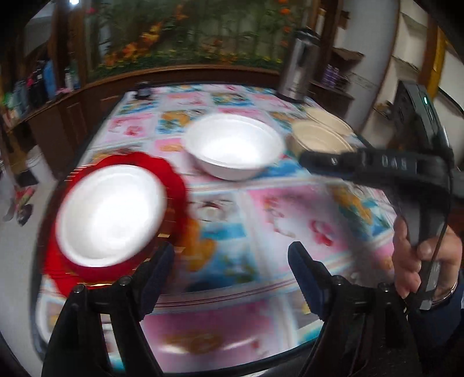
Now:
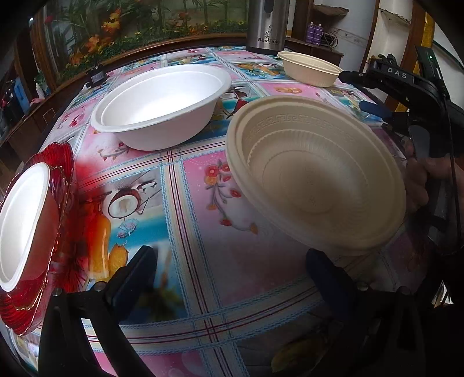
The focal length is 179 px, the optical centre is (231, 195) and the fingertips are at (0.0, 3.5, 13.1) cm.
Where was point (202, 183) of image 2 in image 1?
[263, 207]
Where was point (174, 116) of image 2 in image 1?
[250, 167]
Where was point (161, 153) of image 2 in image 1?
[232, 183]
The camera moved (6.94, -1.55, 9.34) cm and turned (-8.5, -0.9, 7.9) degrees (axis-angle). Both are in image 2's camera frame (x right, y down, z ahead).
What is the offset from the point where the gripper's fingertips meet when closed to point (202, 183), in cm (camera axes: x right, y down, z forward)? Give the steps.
Same point in image 1: (263, 207)
Lens distortion: small
Without the rotation = (263, 207) rotated by (8.5, 0.9, -7.9) degrees = (266, 176)
Shift in x = 266 - 202 = 64 px
Pixels from centre = 266 - 231 = 35 px
Depth = (focal length * move right - pixels from centre * move ahead) / shift = (179 * 6.94 - 35 * 9.34) / 64 = (1242.26 - 326.9) / 64 = 915.36 / 64 = 14.3 cm
Right of the camera = (x - centre x) * depth / focal length = (202 - 231) * 14.3 / 179 = -2.3 cm
Down from the camera = (y - centre y) * depth / focal length = (183 - 195) * 14.3 / 179 = -1.0 cm
Offset = (right, down, depth) - fingertips = (-2.3, -1.0, 14.3) - (0.0, 3.5, 13.1) = (-2.3, -4.5, 1.2) cm
Between the fingers? no
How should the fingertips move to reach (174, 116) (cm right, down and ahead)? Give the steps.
Same point in image 1: (250, 167)
Lens distortion: too large to triangulate
Depth by eye ≈ 11.1 cm
Right of the camera ≈ -4.0 cm
Down from the camera ≈ -5.5 cm
Offset = (right, down, depth) - fingertips = (-4.0, -5.5, 11.1) - (0.0, 3.5, 13.1) = (-4.0, -9.0, -2.0) cm
Between the fingers? no
